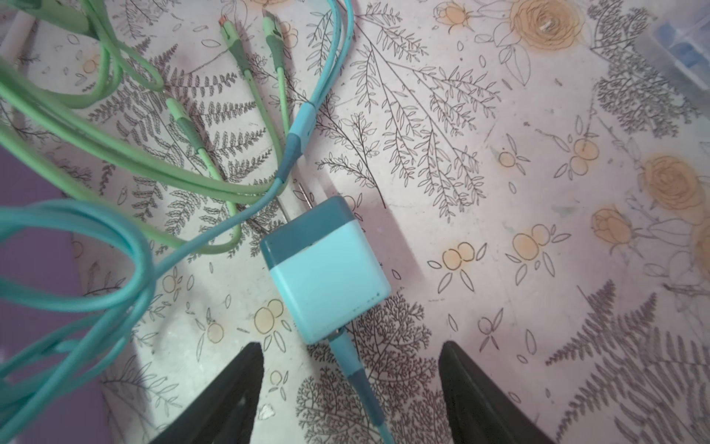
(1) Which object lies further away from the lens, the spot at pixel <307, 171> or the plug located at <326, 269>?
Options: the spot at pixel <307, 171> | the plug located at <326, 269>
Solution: the spot at pixel <307, 171>
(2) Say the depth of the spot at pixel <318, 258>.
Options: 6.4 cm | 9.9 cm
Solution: 9.9 cm
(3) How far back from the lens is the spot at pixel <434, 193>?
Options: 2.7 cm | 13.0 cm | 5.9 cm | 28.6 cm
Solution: 13.0 cm
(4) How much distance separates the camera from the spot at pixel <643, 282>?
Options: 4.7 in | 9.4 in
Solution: 4.7 in
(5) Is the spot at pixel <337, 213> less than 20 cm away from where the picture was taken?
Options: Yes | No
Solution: Yes
